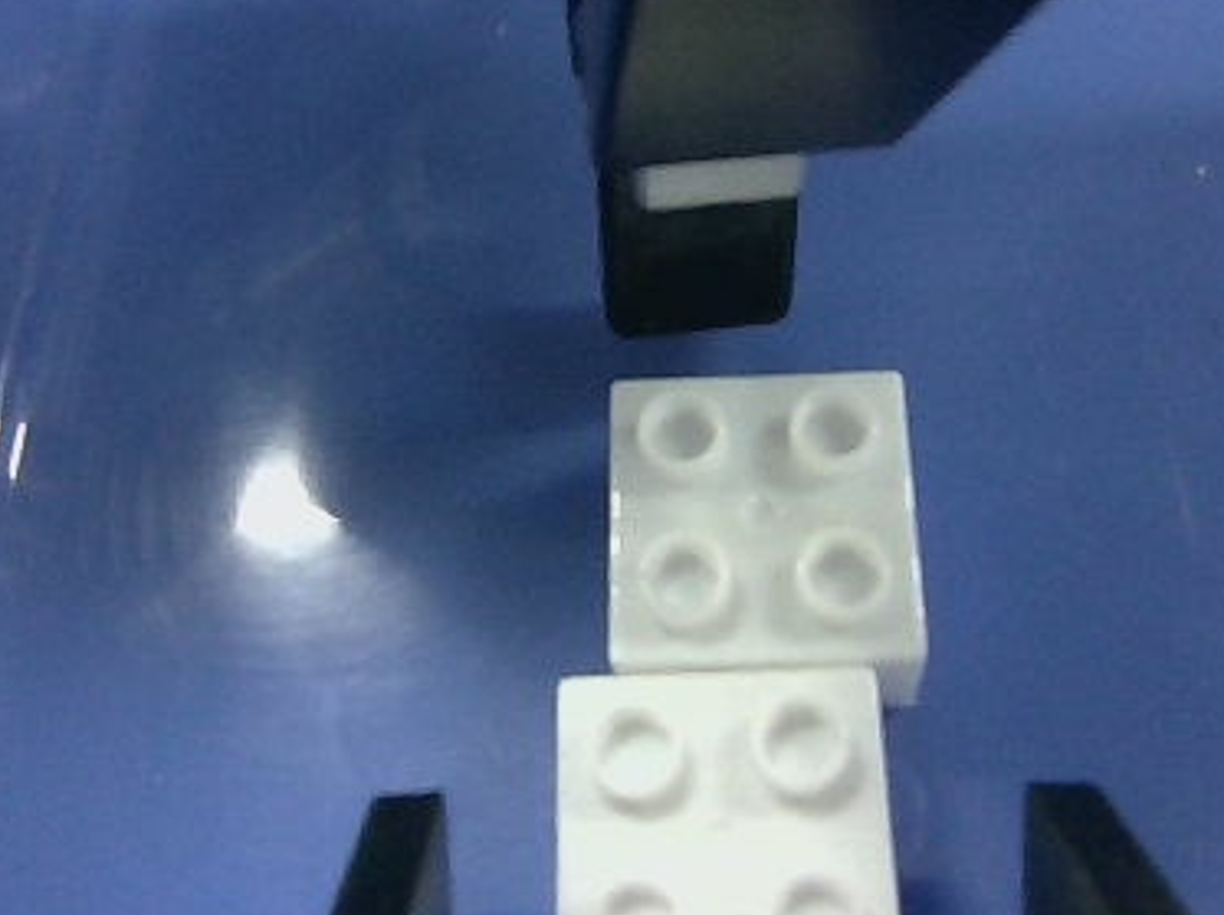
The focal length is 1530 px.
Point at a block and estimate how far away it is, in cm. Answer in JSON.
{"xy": [726, 877], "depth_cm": 14.4}
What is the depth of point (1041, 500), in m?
0.180
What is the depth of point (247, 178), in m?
0.213
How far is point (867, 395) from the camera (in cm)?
16.6
